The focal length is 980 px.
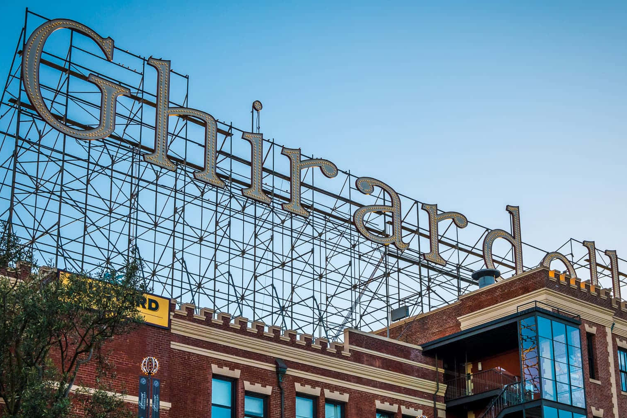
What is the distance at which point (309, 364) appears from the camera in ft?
125

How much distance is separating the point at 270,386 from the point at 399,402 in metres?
6.76

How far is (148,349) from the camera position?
107ft

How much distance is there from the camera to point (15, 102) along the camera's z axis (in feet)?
131

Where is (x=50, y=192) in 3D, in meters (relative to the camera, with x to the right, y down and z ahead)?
(-10.44, -0.64, 38.97)

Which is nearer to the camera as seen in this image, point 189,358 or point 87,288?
point 87,288

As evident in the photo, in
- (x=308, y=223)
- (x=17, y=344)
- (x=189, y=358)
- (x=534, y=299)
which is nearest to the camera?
(x=17, y=344)

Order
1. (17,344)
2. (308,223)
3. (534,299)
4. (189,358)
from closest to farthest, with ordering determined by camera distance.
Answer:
(17,344)
(189,358)
(534,299)
(308,223)

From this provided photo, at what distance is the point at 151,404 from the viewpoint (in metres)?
31.7

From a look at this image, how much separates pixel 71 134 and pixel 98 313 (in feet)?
49.0

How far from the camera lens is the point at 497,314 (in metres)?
42.1

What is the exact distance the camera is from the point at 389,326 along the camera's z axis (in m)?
47.4

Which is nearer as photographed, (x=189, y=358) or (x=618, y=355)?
(x=189, y=358)

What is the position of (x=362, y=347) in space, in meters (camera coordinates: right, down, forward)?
(2.03, 5.71, 40.28)

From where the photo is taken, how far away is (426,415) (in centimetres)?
4130

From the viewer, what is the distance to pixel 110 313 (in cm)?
2582

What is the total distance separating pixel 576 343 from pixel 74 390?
21405mm

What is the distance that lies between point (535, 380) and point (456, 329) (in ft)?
18.2

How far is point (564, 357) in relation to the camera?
39.8m

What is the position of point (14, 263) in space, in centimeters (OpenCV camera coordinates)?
(-808, 147, 2658)

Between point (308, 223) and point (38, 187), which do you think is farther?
point (308, 223)

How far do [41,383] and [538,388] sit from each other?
21.8m

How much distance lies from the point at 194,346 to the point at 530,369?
13838mm
